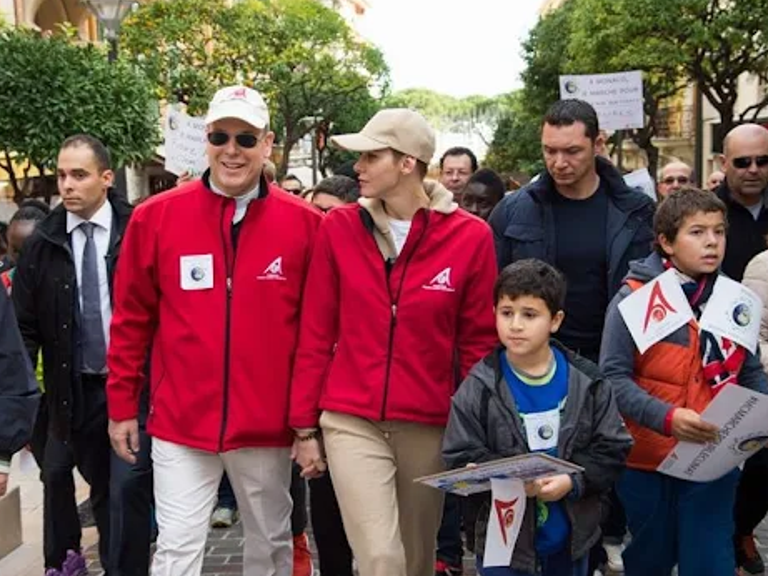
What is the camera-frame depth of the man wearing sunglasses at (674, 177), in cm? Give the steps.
Edges: (687, 164), (660, 199)
Physical span across the view ≈ 33.9 cm
Span in the image = sqrt((687 - 660)^2 + (199 - 164)^2) = 44 px
Focal length ≈ 1050 px
Depth = focal length * physical span / span in the image = 1050 * 33.9 / 44 = 809.0 cm
